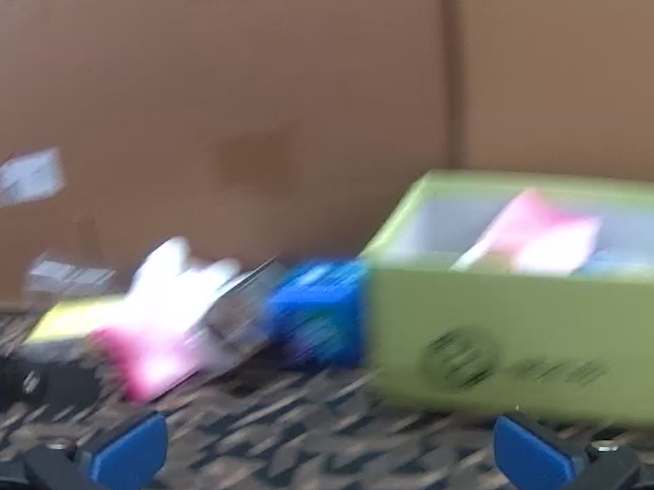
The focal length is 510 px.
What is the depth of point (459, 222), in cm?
38.1
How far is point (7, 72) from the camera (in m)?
0.394
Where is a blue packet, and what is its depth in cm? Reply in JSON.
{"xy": [320, 315], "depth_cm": 31.6}
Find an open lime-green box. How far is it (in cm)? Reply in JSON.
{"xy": [603, 340], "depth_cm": 22.6}
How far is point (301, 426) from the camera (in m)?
0.263
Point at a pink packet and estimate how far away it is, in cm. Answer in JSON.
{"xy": [534, 235], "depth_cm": 33.4}
